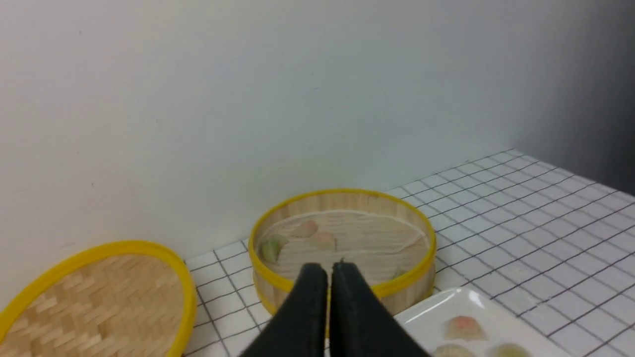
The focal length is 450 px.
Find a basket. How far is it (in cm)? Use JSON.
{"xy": [342, 193], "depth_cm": 73.3}
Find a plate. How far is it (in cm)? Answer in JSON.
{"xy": [446, 302], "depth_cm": 56.1}
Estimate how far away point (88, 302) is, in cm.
57.3
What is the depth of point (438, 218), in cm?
77.5
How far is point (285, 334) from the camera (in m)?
0.080
